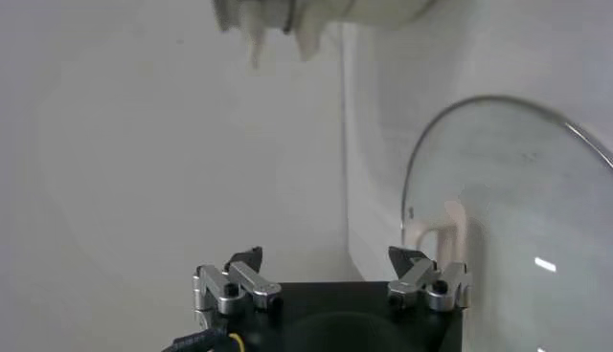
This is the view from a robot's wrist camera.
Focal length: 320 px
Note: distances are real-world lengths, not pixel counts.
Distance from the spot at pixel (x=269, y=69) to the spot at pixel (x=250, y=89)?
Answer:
5.6 cm
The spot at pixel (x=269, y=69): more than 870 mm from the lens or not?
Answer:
No
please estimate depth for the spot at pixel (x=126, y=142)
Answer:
60.0 cm
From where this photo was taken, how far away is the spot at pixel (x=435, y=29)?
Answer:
33.1 cm
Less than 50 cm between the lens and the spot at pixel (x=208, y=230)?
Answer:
No
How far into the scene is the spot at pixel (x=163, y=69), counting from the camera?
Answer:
59.2 cm
